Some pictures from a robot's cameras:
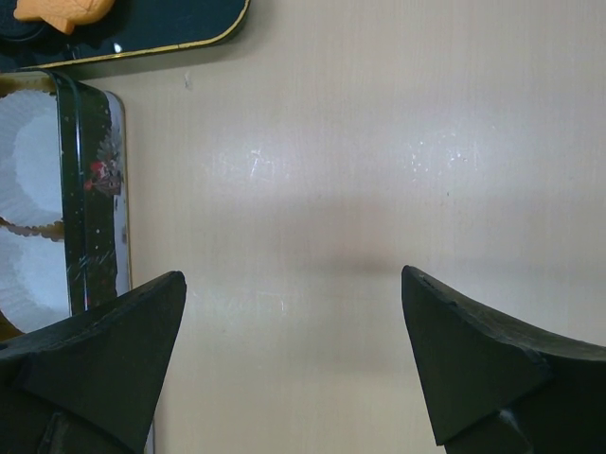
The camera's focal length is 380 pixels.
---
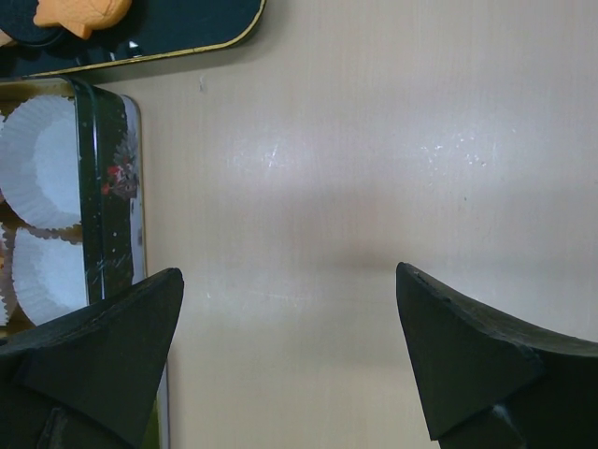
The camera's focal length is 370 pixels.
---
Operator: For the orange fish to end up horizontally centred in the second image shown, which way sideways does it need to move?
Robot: right
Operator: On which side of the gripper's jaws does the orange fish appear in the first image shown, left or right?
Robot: left
